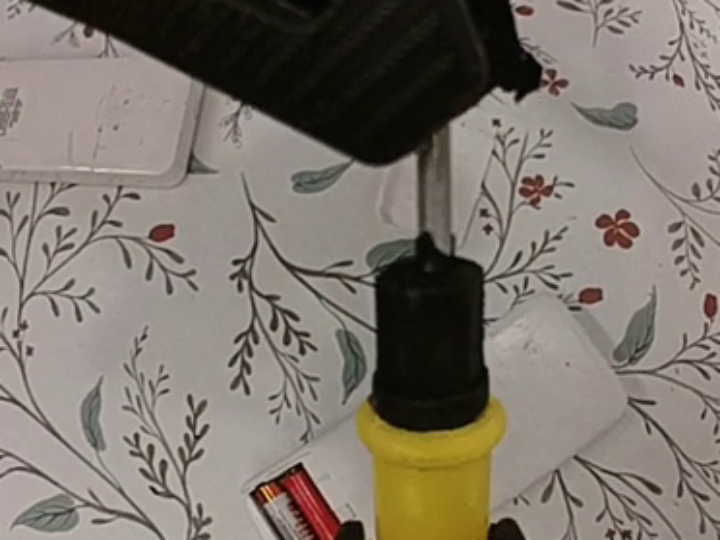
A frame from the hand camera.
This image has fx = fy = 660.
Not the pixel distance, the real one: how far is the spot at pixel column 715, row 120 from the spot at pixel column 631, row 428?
The distance is about 13.5 cm.
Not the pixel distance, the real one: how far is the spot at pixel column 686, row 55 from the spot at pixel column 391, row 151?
The distance is about 24.9 cm.
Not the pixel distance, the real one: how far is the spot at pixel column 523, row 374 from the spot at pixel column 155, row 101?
The distance is about 17.7 cm.
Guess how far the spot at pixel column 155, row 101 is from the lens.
The depth is 25.6 cm.
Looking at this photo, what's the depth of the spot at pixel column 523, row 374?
It's about 21.4 cm away.
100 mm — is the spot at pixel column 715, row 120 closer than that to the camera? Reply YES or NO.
NO.
